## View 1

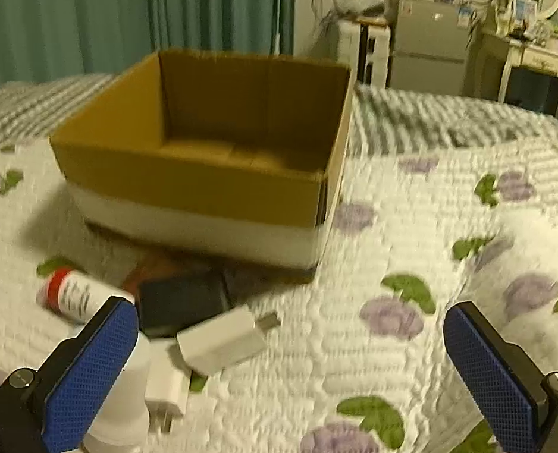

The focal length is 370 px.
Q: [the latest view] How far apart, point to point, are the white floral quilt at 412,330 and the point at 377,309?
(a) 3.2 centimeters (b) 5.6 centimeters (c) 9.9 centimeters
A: (a) 3.2 centimeters
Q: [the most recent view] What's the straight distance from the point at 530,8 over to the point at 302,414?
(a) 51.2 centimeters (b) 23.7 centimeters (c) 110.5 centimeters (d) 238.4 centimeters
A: (d) 238.4 centimeters
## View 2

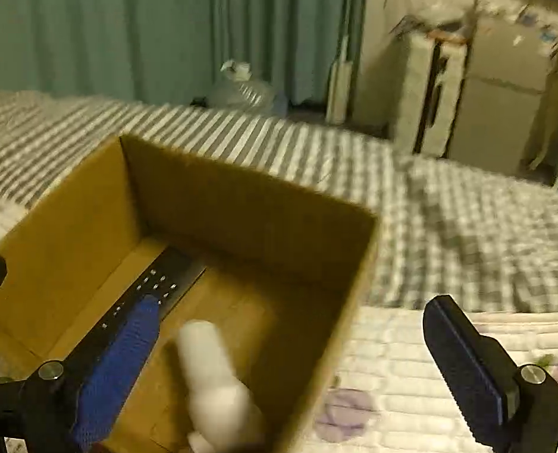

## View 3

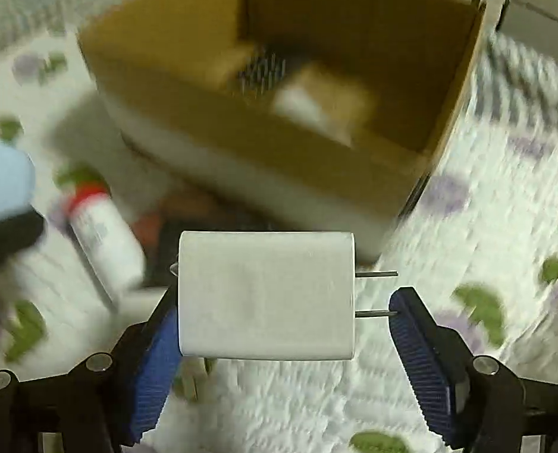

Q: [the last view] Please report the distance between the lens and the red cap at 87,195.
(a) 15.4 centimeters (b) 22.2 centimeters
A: (b) 22.2 centimeters
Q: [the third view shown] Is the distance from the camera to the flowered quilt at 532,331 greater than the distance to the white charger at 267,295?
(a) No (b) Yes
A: (b) Yes
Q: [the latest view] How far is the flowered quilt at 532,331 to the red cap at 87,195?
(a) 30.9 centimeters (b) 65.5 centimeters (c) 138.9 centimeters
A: (a) 30.9 centimeters
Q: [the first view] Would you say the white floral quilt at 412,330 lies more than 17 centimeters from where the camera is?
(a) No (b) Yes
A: (b) Yes
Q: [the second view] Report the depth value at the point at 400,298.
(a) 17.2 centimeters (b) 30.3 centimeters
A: (b) 30.3 centimeters
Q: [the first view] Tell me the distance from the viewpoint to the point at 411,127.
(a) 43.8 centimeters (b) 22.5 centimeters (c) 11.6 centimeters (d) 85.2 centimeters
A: (a) 43.8 centimeters
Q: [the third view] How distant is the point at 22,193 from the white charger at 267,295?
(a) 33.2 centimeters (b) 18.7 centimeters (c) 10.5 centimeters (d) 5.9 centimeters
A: (c) 10.5 centimeters
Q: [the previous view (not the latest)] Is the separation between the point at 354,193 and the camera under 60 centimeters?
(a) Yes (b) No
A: (a) Yes
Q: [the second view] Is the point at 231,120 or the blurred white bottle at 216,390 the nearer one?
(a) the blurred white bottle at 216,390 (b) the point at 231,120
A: (a) the blurred white bottle at 216,390
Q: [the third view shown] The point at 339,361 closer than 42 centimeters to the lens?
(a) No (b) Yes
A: (b) Yes
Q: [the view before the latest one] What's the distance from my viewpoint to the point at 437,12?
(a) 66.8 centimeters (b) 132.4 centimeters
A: (b) 132.4 centimeters
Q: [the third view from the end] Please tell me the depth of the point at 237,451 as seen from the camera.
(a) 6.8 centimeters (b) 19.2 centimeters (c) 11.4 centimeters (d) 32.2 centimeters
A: (b) 19.2 centimeters
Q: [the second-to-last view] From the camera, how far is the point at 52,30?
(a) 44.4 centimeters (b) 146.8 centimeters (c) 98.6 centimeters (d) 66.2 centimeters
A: (c) 98.6 centimeters
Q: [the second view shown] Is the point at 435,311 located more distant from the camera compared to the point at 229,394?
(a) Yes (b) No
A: (b) No
